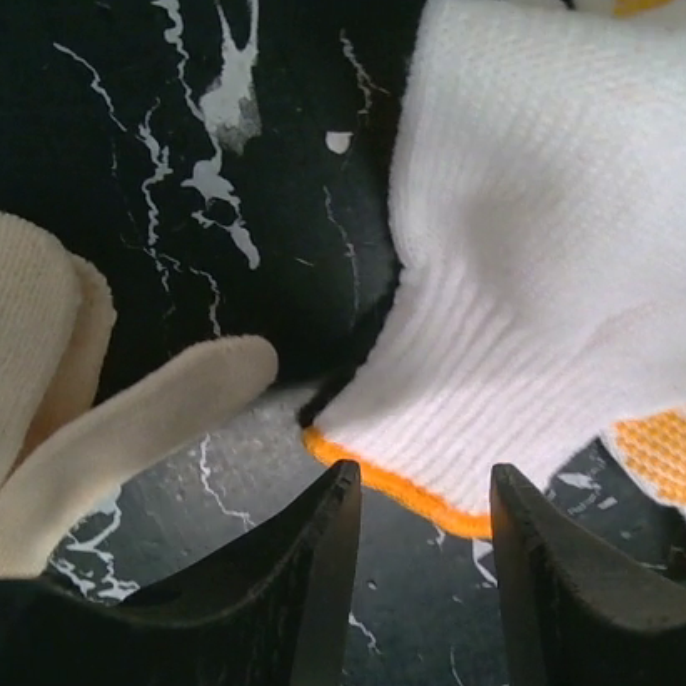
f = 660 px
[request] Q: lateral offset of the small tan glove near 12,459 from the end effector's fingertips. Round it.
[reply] Roughly 9 centimetres left for the small tan glove near 12,459.
